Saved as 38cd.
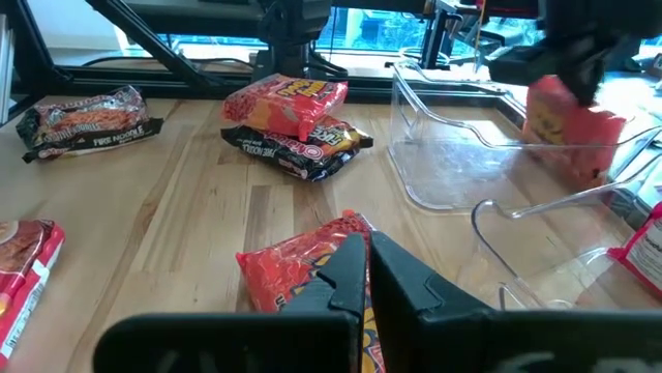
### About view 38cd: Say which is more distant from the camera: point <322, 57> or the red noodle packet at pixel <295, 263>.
point <322, 57>

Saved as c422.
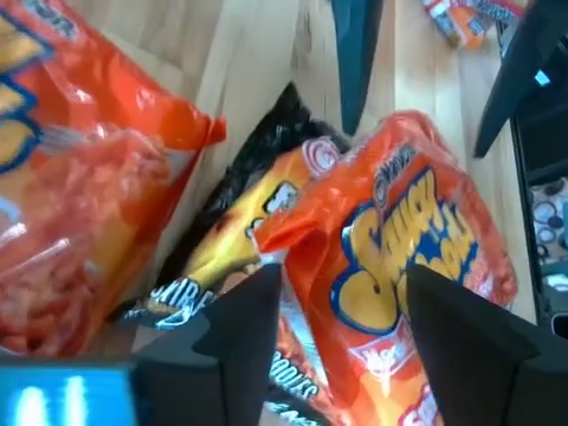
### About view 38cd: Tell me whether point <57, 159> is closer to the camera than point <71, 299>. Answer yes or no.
No

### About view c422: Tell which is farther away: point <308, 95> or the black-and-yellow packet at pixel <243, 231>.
point <308, 95>

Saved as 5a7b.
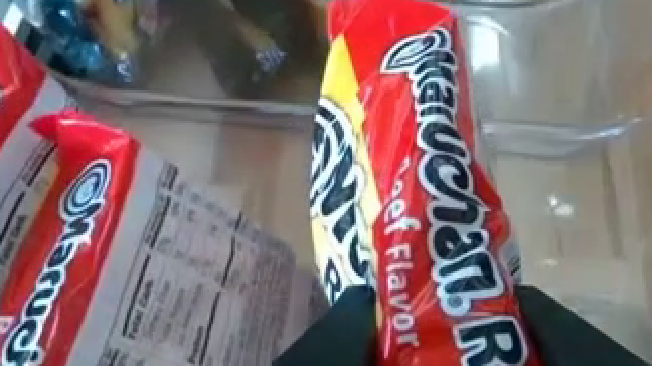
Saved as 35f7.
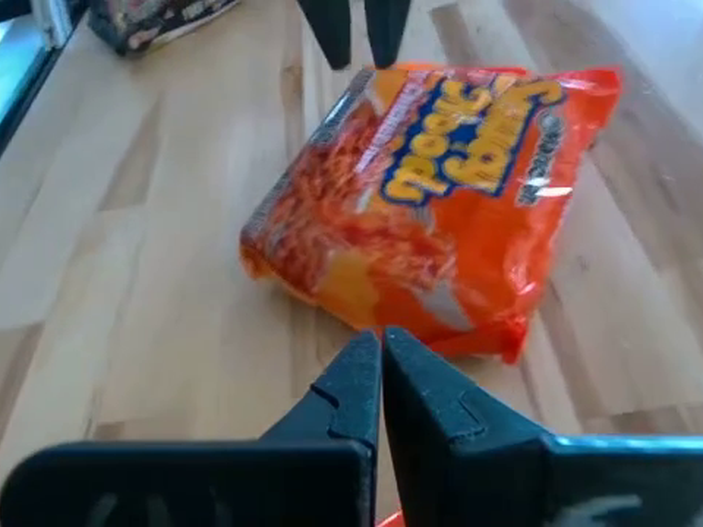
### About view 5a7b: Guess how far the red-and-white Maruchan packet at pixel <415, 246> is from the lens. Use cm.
8.8

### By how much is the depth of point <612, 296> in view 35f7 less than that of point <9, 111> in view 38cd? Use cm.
26.1

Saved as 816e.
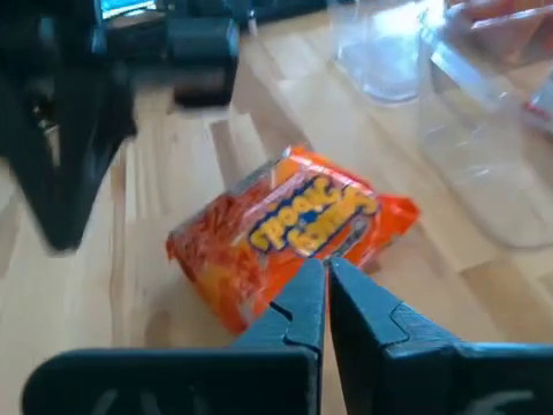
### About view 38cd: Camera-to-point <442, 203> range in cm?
37.0

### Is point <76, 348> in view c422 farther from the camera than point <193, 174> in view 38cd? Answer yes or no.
No

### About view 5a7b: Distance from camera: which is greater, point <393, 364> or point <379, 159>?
point <379, 159>

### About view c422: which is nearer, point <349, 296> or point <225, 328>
point <225, 328>

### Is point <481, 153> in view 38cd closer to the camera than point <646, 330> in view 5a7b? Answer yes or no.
No

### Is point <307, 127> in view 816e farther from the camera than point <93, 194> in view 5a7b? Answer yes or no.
Yes

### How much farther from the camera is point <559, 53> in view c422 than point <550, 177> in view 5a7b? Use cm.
27.2

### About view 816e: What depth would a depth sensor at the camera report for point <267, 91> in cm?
43.1

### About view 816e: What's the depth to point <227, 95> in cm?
21.0

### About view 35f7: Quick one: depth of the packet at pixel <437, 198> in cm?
17.4

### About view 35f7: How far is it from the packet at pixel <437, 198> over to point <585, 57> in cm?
15.2

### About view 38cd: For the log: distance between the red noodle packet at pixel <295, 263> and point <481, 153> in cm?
33.6

